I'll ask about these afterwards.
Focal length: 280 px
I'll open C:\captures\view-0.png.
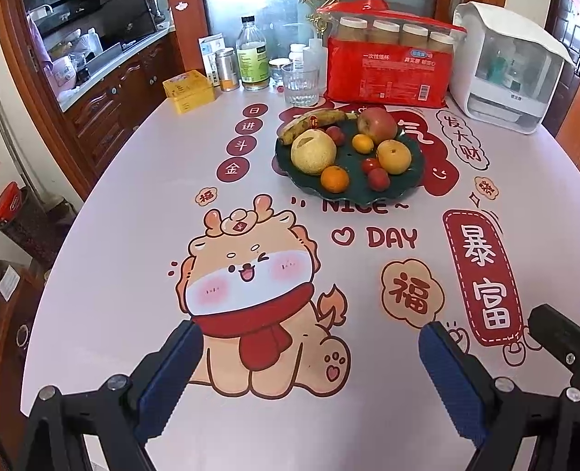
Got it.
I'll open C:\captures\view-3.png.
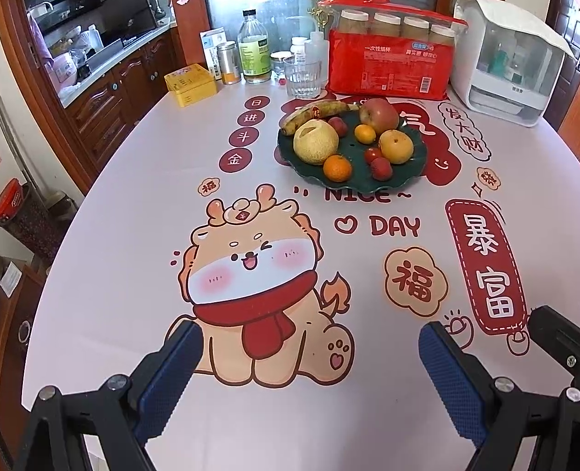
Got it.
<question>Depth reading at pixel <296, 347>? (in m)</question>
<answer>Its depth is about 0.271 m.</answer>
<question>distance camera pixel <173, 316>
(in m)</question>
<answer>That's 0.300 m.</answer>
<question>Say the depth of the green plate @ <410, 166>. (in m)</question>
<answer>Looks like 0.393 m.</answer>
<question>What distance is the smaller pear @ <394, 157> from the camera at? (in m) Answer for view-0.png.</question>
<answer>0.380 m or so.</answer>
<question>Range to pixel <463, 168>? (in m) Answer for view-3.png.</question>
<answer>Looks like 0.410 m.</answer>
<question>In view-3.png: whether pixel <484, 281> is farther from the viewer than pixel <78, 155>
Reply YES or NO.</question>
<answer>NO.</answer>
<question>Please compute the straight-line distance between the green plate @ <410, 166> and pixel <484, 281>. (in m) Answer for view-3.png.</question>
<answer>My estimate is 0.202 m.</answer>
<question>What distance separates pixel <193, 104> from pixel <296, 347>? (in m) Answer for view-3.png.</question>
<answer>Approximately 0.589 m.</answer>
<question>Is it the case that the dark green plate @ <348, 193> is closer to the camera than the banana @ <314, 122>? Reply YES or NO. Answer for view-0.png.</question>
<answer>YES.</answer>
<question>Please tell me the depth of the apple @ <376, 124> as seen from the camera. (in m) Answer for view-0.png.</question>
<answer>It's about 0.423 m away.</answer>
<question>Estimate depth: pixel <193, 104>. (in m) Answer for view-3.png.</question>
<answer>Maybe 0.598 m.</answer>
